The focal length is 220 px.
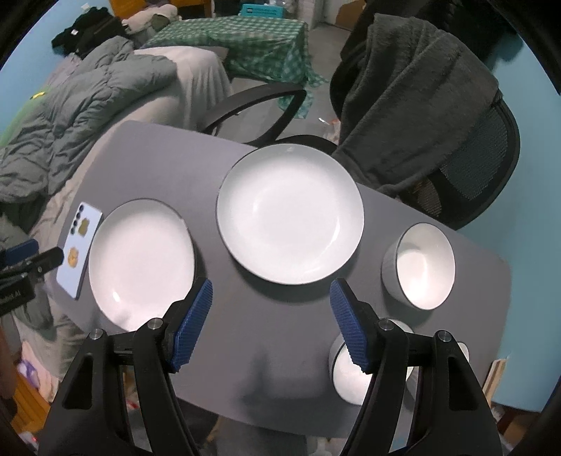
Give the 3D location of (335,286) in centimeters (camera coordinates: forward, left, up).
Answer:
(10.6, -3.3, -3.1)

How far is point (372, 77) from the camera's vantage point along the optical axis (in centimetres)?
32.9

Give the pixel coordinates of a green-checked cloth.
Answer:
(245,35)

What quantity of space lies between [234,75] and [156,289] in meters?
1.479

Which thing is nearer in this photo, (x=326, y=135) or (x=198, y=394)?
(x=198, y=394)

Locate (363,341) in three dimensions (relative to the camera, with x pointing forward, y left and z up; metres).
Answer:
(0.067, -0.034, -0.043)

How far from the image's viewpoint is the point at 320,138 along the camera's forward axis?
0.571 meters

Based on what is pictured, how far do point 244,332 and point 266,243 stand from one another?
110 millimetres

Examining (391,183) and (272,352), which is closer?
(272,352)

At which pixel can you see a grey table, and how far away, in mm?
[168, 154], 294 mm

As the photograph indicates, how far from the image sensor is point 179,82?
676 millimetres

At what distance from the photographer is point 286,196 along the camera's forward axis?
0.876 feet

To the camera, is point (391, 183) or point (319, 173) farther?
point (391, 183)

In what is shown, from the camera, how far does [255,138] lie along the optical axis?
1097 mm

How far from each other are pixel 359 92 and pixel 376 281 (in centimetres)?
38.2

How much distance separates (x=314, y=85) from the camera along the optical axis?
4.057ft

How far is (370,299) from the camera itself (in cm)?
25.0

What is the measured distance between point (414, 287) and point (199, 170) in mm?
350

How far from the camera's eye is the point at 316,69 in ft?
4.285
